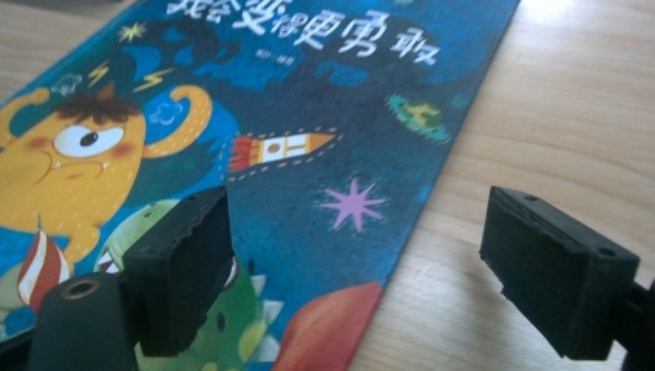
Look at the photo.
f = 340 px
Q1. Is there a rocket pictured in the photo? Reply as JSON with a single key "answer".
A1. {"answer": "yes"}

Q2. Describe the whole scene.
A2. A colourful illustrated children's book with Chinese characters on its cover lies on a light wood-grain surface. The cover shows cartoon monsters, a rocket and stars on a dark blue background. Two black gripper jaws reach in from the left and right near the bottom of the view.

Q3. Can you tell me which is farther away, the surface at column 635, row 36 or the surface at column 130, row 207?
A3. The surface at column 635, row 36

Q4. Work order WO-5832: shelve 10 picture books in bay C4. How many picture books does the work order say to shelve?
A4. 10 picture books

Q5. Looking at this photo, what's the depth of the surface at column 556, row 347?
A5. 0.066m

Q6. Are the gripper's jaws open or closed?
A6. Open

